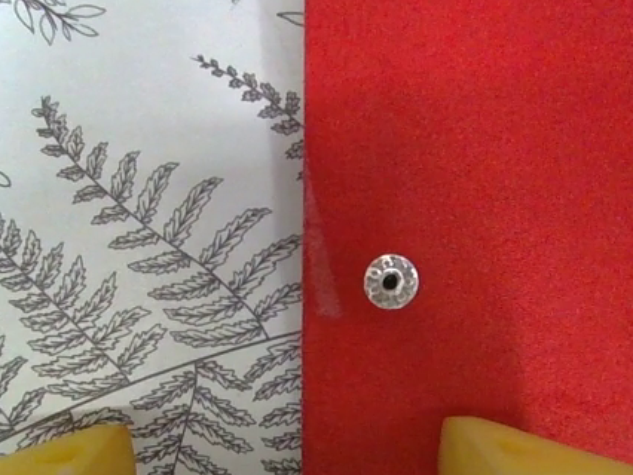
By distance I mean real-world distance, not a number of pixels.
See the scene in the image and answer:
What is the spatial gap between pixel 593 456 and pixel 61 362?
0.08 meters

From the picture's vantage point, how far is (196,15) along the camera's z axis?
100 millimetres

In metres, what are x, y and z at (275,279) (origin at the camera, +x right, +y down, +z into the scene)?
(-0.007, 0.007, 0.099)

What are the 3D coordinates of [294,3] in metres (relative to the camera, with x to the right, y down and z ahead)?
(-0.004, -0.041, 0.101)

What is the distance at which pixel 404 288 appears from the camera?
0.10 meters

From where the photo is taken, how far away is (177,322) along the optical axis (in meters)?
0.10

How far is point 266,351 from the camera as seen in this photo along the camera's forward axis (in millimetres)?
99

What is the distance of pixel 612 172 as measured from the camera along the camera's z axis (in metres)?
0.10

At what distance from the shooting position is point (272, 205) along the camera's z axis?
0.327ft

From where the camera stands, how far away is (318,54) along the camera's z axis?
9.6cm

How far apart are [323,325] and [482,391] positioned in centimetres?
2.8

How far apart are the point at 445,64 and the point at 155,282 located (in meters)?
0.06

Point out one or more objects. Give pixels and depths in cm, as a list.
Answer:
- red cover (523, 178): 9.8 cm

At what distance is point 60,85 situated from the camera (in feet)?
0.32

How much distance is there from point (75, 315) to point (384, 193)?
2.22 inches
